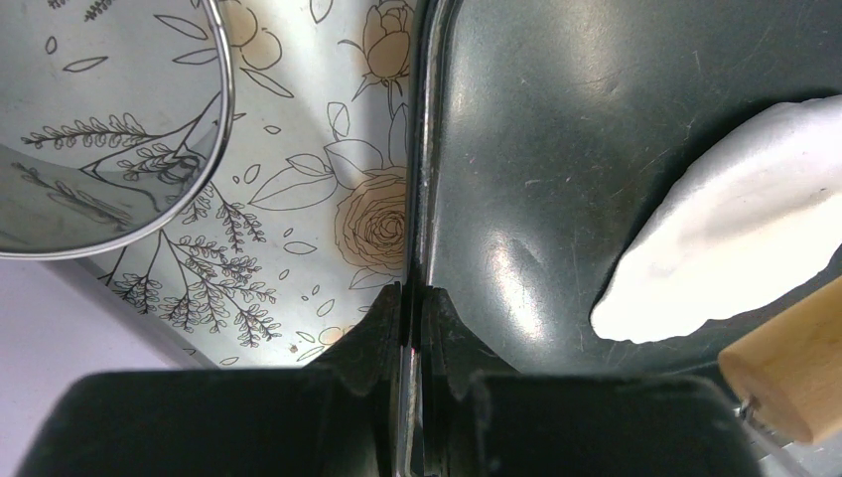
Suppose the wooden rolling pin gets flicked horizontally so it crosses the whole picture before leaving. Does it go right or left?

Left

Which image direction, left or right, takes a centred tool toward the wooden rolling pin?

Right

